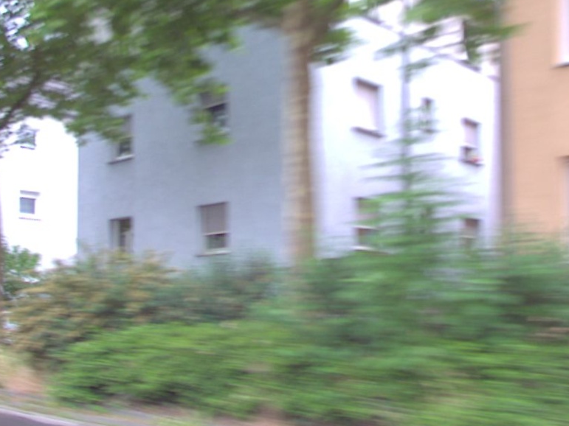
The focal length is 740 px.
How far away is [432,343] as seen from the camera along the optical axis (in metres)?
6.01

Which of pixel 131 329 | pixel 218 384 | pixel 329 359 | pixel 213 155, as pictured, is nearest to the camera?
pixel 329 359

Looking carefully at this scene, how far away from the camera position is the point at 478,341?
624 cm

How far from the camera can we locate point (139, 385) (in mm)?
7828

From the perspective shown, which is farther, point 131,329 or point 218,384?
point 131,329

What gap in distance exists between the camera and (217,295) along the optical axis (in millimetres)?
8797

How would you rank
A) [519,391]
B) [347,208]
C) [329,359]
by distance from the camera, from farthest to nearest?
[347,208] → [329,359] → [519,391]

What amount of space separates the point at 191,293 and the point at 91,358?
54.9 inches

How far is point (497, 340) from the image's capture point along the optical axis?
19.5 feet

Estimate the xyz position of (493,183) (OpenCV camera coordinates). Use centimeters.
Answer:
(593, -77, 2080)

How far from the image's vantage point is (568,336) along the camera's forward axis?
21.3 ft

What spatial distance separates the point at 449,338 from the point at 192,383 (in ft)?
8.53

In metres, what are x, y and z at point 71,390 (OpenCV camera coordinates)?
(-2.49, 2.03, 8.57)

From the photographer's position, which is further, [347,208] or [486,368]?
[347,208]

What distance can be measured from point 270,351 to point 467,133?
14.4 metres

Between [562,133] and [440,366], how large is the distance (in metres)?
6.83

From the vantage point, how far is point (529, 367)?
5.72 meters

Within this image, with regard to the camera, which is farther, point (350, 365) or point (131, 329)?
point (131, 329)

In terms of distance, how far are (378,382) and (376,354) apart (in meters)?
0.46

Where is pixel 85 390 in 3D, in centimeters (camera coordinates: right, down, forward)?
(-235, 205, 864)

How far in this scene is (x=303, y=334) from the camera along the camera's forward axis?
263 inches

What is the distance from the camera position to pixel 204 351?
744cm

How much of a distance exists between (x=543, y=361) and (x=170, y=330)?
187 inches
